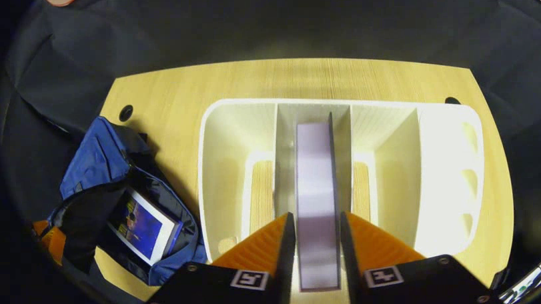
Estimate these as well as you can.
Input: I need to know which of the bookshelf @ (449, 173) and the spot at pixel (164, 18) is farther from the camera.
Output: The spot at pixel (164, 18), it's more distant.
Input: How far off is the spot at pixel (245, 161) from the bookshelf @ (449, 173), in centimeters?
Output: It's about 32 cm.
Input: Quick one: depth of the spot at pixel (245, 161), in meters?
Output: It's about 0.38 m away.
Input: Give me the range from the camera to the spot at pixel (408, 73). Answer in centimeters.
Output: Somewhere near 40 cm.
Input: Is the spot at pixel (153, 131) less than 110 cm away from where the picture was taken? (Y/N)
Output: Y
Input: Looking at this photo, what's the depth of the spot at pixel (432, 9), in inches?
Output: Estimated at 8 in.
